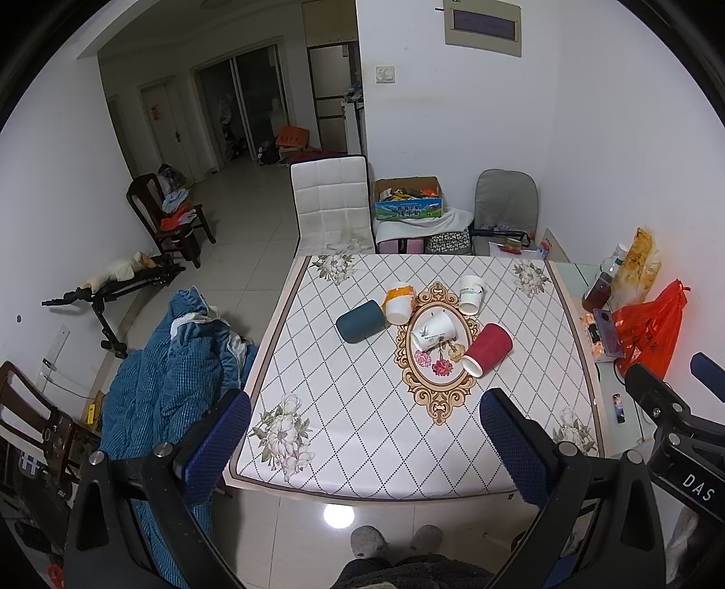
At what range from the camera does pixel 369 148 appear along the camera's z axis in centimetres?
131.6

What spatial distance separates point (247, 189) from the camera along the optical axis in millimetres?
3239

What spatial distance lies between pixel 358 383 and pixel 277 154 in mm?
4110

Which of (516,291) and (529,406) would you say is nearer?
(529,406)

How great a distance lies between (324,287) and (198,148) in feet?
15.441

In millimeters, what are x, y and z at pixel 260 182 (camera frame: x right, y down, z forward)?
(-1418, -1710, 3322)

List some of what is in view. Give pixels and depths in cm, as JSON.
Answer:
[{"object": "orange-and-white cup", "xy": [398, 302], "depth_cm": 67.7}, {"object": "table", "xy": [362, 431], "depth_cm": 53.8}, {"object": "blue quilt", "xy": [167, 372], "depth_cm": 89.1}, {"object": "white chair", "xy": [331, 209], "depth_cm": 143.9}, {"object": "dark teal cup", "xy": [360, 321], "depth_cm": 65.8}, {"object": "red ribbed cup", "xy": [487, 350], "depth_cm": 56.2}]

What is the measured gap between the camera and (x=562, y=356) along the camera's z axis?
0.598 meters

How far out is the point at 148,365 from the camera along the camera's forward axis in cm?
96.4

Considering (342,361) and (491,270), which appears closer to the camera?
(342,361)

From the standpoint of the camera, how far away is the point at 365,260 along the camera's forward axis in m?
0.891

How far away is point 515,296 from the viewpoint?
0.748m

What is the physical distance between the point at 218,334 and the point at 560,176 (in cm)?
180.2

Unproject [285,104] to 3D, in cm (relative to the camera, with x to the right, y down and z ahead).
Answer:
(-120.5, -309.9, 326.3)

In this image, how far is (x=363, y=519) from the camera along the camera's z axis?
951mm

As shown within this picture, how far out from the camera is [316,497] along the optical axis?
1.543 feet

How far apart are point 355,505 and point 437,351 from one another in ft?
1.319

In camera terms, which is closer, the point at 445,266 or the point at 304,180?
the point at 445,266
